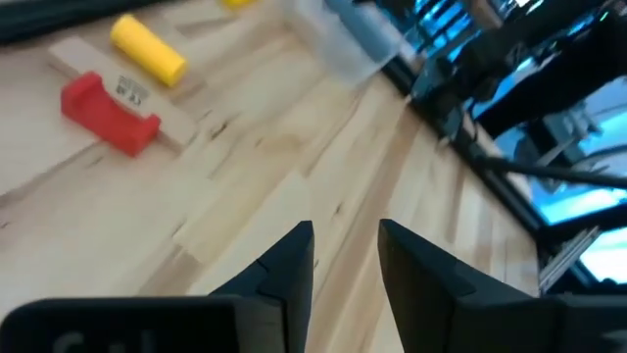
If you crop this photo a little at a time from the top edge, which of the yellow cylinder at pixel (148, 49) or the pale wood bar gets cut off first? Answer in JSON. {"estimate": "the yellow cylinder"}
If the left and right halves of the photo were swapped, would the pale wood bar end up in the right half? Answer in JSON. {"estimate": "yes"}
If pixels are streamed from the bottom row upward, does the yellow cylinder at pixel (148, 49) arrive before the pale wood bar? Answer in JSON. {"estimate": "no"}
